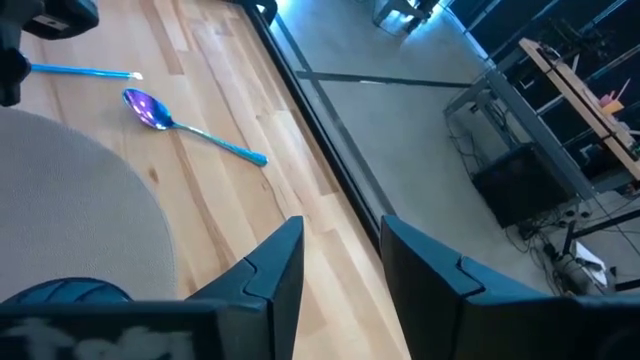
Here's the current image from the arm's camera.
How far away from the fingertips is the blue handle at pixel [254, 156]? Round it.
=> 39 cm
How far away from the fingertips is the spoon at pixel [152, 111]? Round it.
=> 39 cm
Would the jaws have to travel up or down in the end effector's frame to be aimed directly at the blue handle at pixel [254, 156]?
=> down
